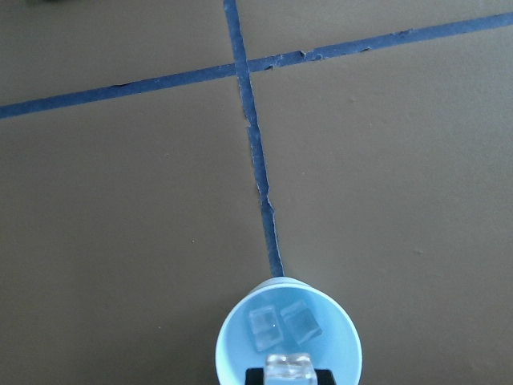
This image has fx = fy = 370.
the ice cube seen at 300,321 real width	2 cm
